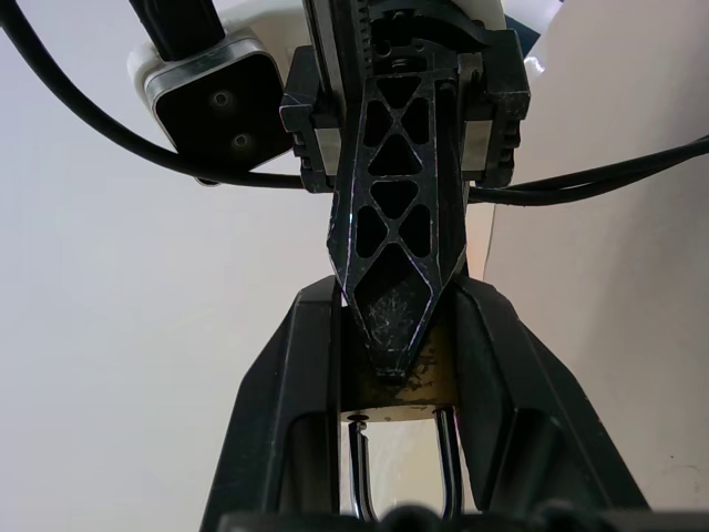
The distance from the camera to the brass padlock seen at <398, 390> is 7.8 cm.
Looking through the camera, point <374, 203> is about 8.6 cm away.
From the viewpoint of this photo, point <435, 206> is 8.5 cm away.
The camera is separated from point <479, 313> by 7.3 cm.
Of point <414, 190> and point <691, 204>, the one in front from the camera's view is point <414, 190>.
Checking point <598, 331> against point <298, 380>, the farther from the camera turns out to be point <598, 331>.
